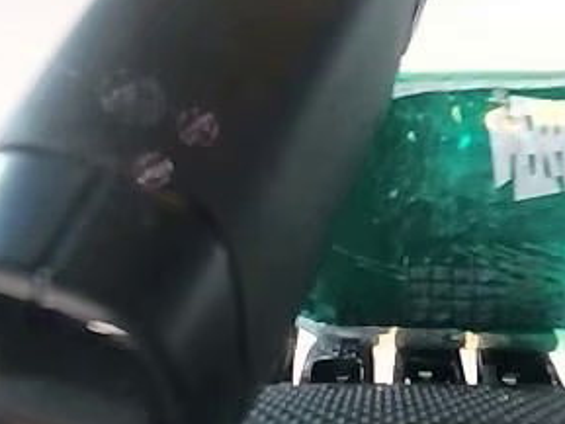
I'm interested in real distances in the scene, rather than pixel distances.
How much is the distance from pixel x=81, y=385 to pixel x=92, y=247?
-> 1.3 cm.
Pixel x=40, y=206: less than 10 cm from camera?
1: Yes
2: No
-> 1
I'm wondering how far pixel x=40, y=206 is from pixel x=190, y=24.
1: 2.4 cm
2: 4.7 cm
-> 1
Guess how far pixel x=174, y=264 is from the lens.
1: 5.5 cm
2: 10.1 cm
-> 1
Pixel x=92, y=247 is how far from the camera?
1: 11.7 cm
2: 2.4 cm
3: 5.3 cm
4: 25.5 cm
-> 3
Are the camera and pixel x=81, y=385 separated by more than 4 cm?
1: No
2: Yes
-> 2
